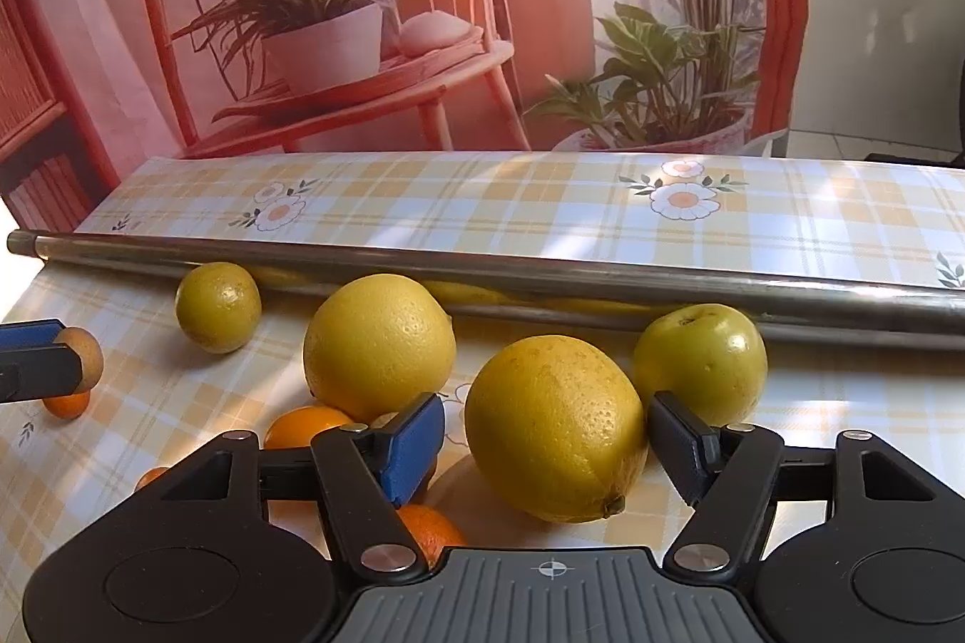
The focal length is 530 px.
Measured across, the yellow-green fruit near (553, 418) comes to 2 inches.
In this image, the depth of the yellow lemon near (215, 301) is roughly 9 inches.
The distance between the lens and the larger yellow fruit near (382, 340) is 7 inches.
